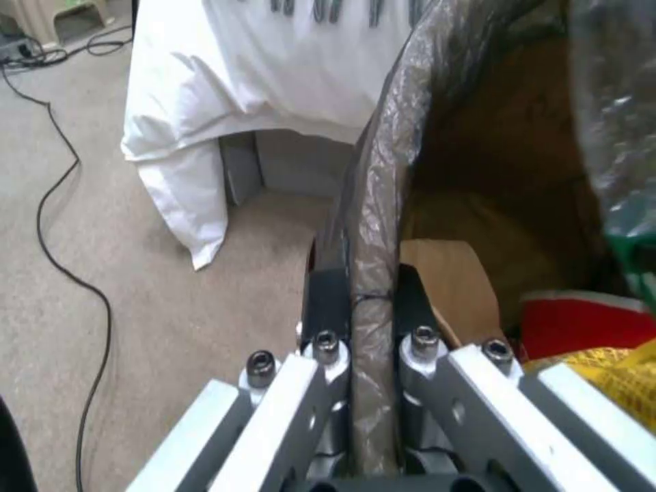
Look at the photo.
[request] Tell me how far into the scene point (142, 240) sits, measured from the camera. (Unit: centimeters) Roughly is fine.
[reply] 80 centimeters.
[request] Determine the additional camera distance of point (113, 166) over point (298, 270). (Unit: centimeters) Roughly is fine.
[reply] 22 centimeters.
[request] How much further from the lens than point (173, 135) is point (298, 147), in centimeters? Roughly is fine.
[reply] 16 centimeters.
